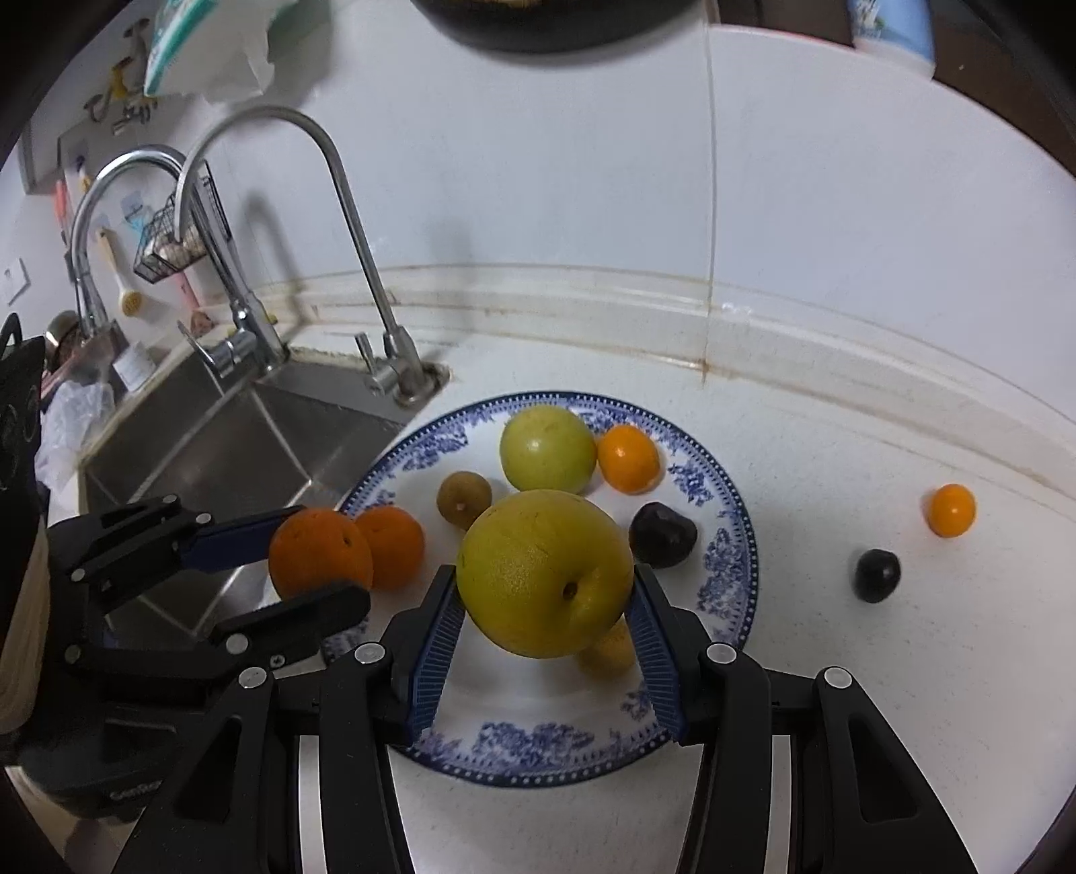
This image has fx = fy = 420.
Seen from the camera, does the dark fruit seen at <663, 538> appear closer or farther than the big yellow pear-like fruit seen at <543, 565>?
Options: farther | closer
farther
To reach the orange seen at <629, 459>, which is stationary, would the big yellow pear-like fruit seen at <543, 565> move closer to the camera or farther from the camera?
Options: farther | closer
farther
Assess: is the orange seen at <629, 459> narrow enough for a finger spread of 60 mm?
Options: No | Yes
Yes
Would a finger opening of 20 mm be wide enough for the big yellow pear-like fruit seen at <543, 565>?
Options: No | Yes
No
